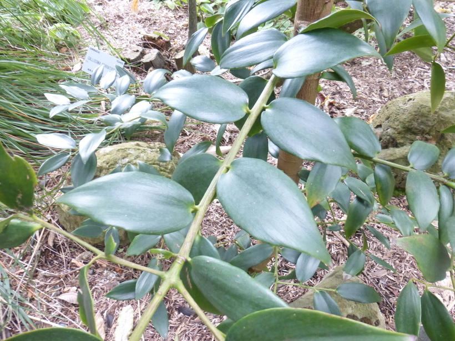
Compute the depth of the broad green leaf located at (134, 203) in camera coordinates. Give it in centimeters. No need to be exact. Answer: Estimated at 36 centimeters.
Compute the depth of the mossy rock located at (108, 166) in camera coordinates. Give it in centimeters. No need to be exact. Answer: Estimated at 95 centimeters.
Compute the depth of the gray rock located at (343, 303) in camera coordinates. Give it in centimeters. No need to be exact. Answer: Estimated at 79 centimeters.
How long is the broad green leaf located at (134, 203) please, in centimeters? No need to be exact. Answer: Maybe 13 centimeters.
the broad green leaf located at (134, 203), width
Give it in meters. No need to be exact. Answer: 0.06 meters wide.
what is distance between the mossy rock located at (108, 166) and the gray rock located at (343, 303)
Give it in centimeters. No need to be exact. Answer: Straight line: 62 centimeters.
